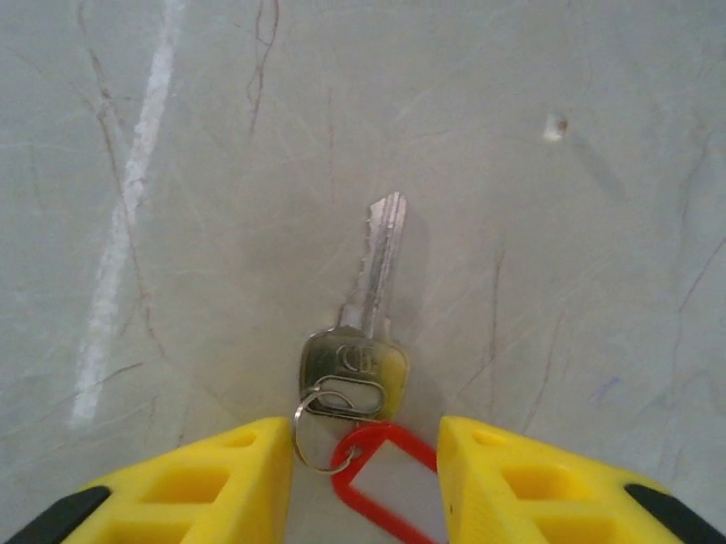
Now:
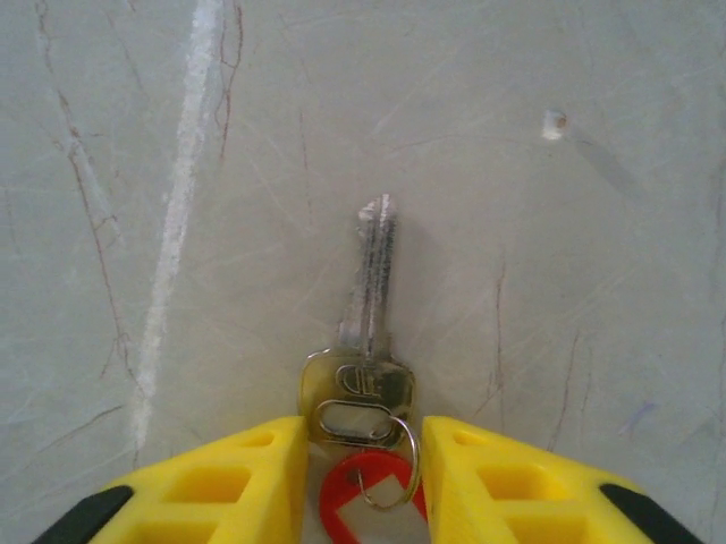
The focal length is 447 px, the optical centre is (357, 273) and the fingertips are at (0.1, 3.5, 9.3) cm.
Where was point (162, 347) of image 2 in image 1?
[184, 308]
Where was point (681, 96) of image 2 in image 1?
[663, 112]
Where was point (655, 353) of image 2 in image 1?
[623, 334]
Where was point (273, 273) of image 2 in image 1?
[294, 245]
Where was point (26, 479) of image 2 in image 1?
[42, 431]
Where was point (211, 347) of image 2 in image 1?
[231, 311]
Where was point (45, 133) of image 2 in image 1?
[75, 91]
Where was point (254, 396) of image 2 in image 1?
[268, 360]
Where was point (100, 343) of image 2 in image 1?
[122, 302]
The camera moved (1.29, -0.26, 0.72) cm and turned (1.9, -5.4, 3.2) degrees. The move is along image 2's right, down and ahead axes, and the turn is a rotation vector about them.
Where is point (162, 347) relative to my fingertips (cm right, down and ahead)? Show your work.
Same point in image 1: (184, 308)
Lens distortion: small
With the camera's turn undone = (184, 308) rotated by (-1.9, 5.4, -3.2) degrees = (233, 330)
Disparity in x = 233 - 162 = 71 px
Pixels from centre = 233 - 357 = -124 px
Depth = (focal length * move right - pixels from centre * move ahead) / disparity = (447 * 1.29 - (-124) * 0.72) / 71 = (576.63 - (-89.28)) / 71 = 665.91 / 71 = 9.4 cm
Right of the camera = (x - centre x) * depth / focal length = (162 - 357) * 9.4 / 447 = -4.1 cm
Down from the camera = (y - centre y) * depth / focal length = (347 - 273) * 9.4 / 447 = 1.6 cm
From the fingertips = (right, down, depth) - fingertips = (-4.1, 1.6, 9.4) - (0.1, 3.5, 9.3) = (-4.2, -1.9, 0.1) cm
Between the fingers? maybe
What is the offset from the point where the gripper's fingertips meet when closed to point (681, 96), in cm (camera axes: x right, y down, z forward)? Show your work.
Same point in image 1: (663, 112)
Lens distortion: small
With the camera's turn undone = (663, 112) rotated by (-1.9, 5.4, -3.2) degrees = (715, 99)
Disparity in x = 715 - 681 = 34 px
Pixels from centre = 715 - 357 = 358 px
Depth = (focal length * move right - pixels from centre * move ahead) / disparity = (447 * 1.29 - 358 * 0.72) / 34 = (576.63 - 257.76) / 34 = 318.87 / 34 = 9.4 cm
Right of the camera = (x - centre x) * depth / focal length = (681 - 357) * 9.4 / 447 = 6.8 cm
Down from the camera = (y - centre y) * depth / focal length = (96 - 273) * 9.4 / 447 = -3.7 cm
From the fingertips = (right, down, depth) - fingertips = (6.8, -3.7, 9.4) - (0.1, 3.5, 9.3) = (6.7, -7.2, 0.1) cm
Between the fingers? no
